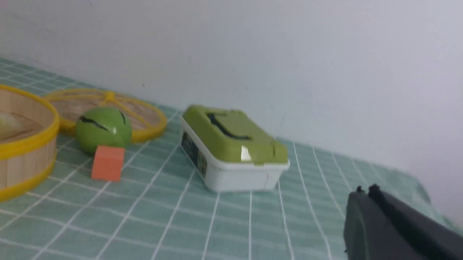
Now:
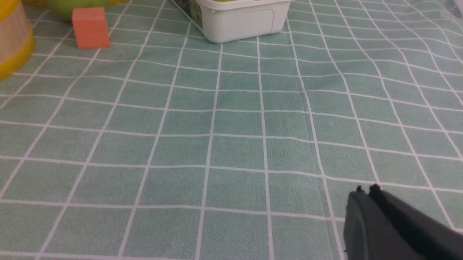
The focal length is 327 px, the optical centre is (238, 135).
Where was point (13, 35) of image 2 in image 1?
[39, 160]
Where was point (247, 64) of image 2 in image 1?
[239, 215]
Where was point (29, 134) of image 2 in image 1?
[26, 255]
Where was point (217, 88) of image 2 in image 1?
[209, 233]
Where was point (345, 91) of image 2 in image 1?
[327, 253]
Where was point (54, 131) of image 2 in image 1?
[49, 255]
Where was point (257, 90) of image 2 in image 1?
[246, 240]
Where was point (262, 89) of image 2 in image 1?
[251, 240]
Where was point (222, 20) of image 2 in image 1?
[223, 176]
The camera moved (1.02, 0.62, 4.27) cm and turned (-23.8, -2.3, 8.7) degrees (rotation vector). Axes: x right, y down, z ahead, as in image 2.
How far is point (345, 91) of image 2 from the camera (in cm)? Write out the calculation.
In image 1: (327, 253)
Lens distortion: small
Corrected for the turn = (327, 253) rotated by (23.8, 2.3, -8.7) degrees = (343, 98)
Disparity in y = 98 − 91 = 7 px, too small to triangulate
Depth by eye ≈ 37.8 cm
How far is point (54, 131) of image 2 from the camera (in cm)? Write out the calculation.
In image 1: (49, 255)
Lens distortion: small
Corrected for the turn = (49, 255) rotated by (23.8, 2.3, -8.7) degrees = (88, 137)
Disparity in x = 88 − 54 = 34 px
Pixels from centre = 88 − 238 = -150 px
Depth = (focal length × move right − pixels from centre × move ahead) / disparity = (327 × 1.02 − (-150) × 4.27) / 34 = (333.54 − (-640.5)) / 34 = 974.04 / 34 = 28.6 cm
